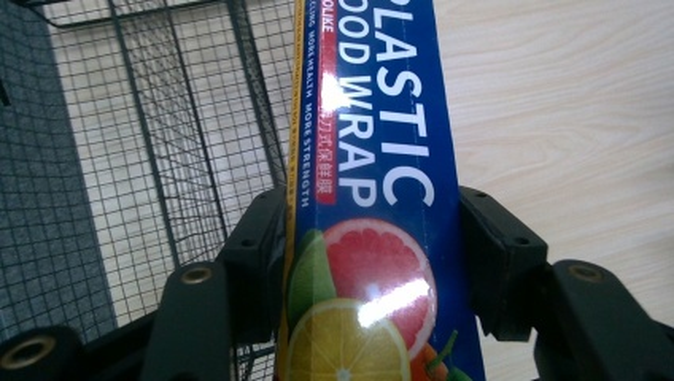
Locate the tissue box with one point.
Not in view.
